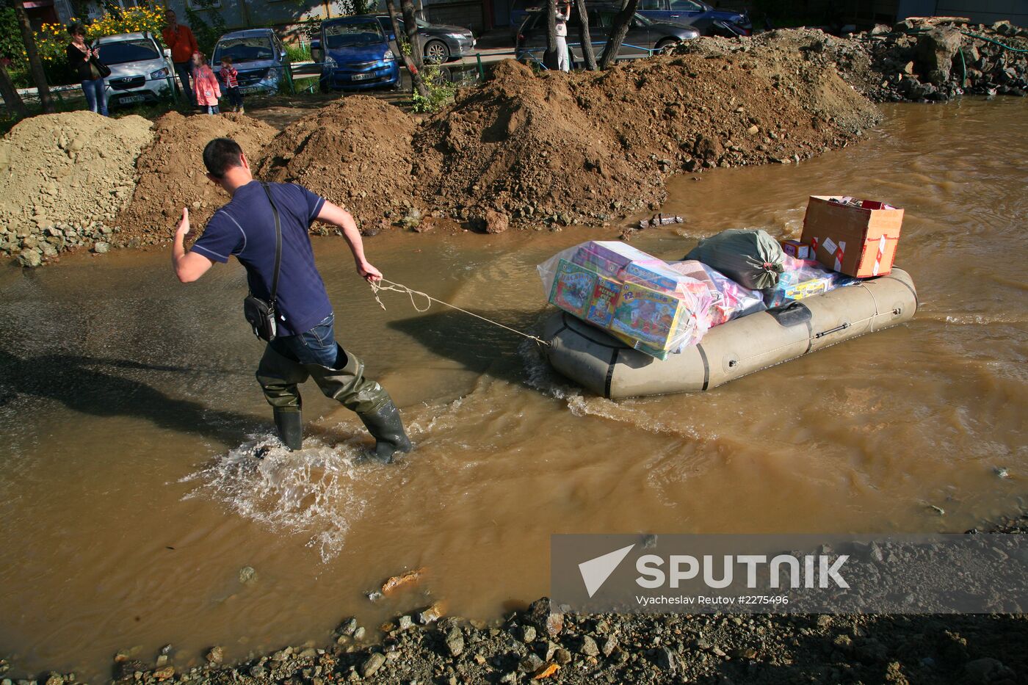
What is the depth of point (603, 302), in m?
4.871
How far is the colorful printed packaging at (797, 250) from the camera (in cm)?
570.3
